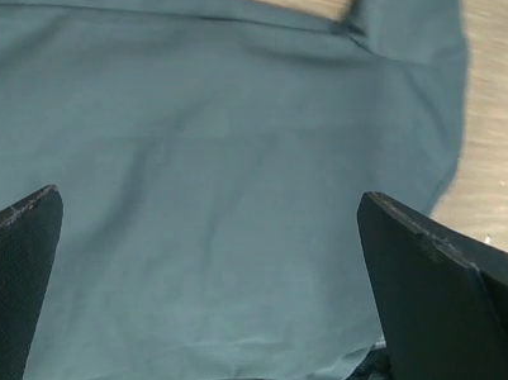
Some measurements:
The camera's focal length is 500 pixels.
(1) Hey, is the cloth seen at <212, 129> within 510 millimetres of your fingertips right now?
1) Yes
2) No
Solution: 1) Yes
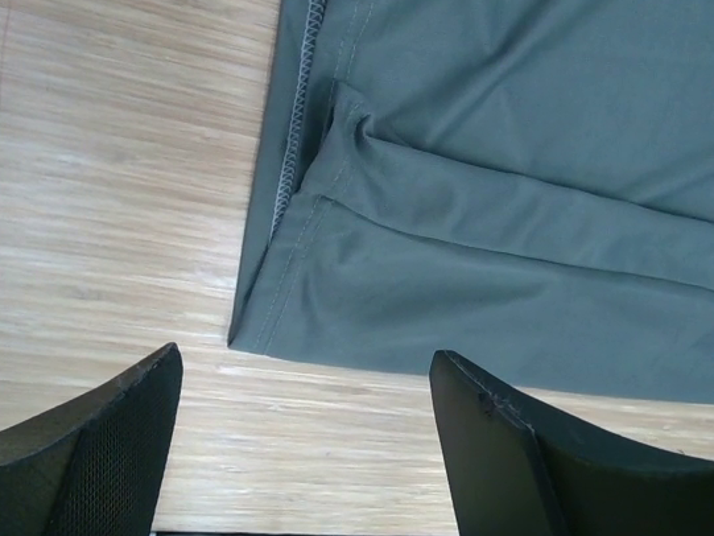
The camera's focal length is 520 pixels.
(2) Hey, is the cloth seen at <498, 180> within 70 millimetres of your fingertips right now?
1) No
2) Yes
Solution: 1) No
